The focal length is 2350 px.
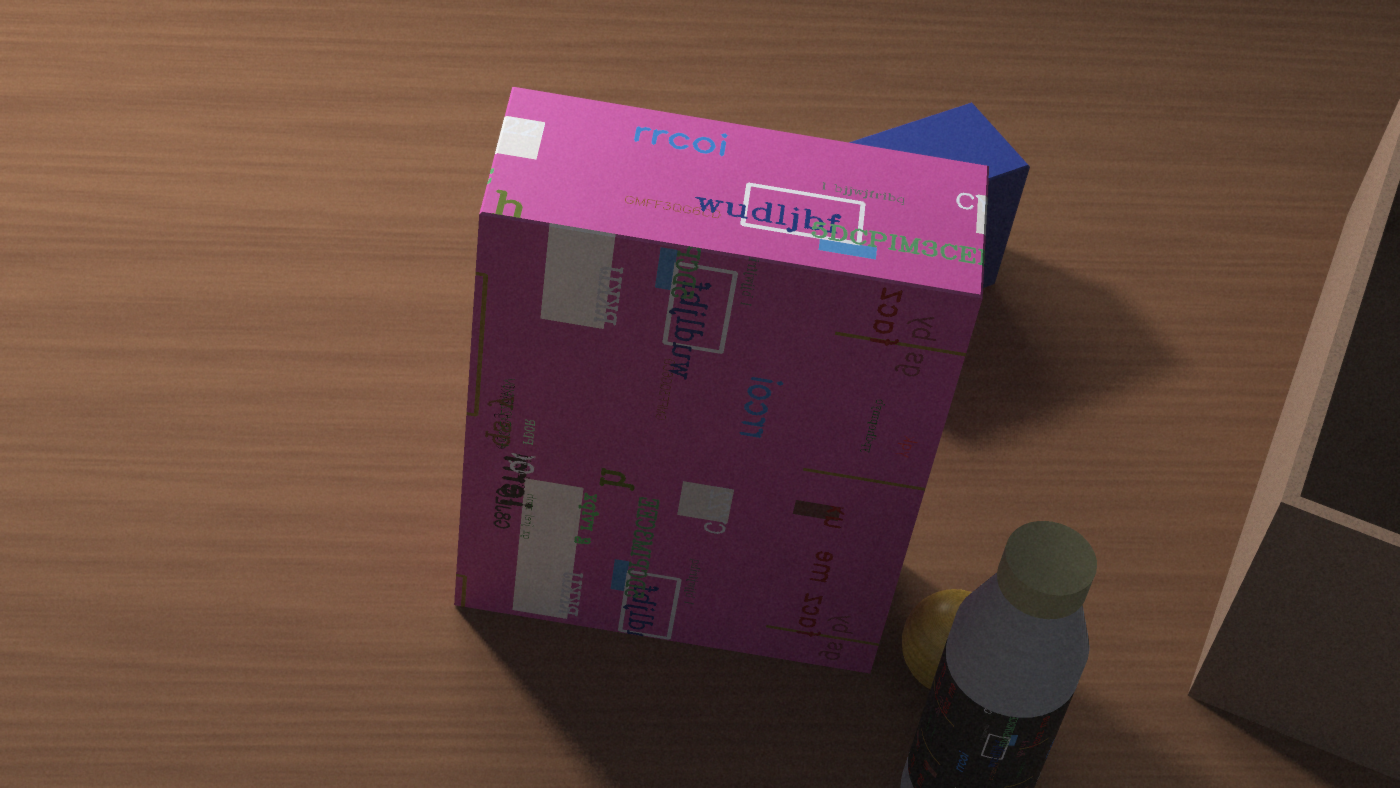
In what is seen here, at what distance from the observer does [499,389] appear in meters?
0.797

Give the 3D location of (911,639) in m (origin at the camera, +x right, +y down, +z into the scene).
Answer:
(0.079, 0.091, 0.874)

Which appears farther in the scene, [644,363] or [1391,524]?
[1391,524]

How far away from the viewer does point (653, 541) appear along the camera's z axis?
2.784 ft

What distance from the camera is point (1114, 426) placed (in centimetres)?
99.3

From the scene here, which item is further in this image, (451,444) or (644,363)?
(451,444)

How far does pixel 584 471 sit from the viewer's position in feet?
2.703

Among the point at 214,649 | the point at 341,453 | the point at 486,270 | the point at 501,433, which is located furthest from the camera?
the point at 341,453

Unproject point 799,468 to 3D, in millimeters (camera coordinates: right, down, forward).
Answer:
(34, 26, 809)

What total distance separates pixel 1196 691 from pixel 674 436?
242 millimetres

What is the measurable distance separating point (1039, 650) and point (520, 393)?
193 millimetres

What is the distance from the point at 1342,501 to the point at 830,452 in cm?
28.3

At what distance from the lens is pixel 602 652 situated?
34.89 inches

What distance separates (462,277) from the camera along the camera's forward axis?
1.005 metres

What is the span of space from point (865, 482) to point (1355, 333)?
33.3 cm

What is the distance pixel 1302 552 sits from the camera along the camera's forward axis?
82.8 cm

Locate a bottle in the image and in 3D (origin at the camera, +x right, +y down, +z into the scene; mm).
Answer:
[1008, 667], at (101, 90, 771)

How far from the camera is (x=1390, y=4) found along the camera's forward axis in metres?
1.208
